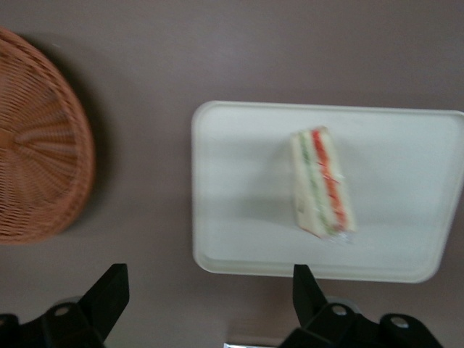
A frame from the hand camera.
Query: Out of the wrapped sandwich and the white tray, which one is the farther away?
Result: white tray
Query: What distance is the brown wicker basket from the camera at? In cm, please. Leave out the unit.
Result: 40
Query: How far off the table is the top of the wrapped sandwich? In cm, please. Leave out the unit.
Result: 10
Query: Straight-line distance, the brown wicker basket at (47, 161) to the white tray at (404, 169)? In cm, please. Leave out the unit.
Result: 51
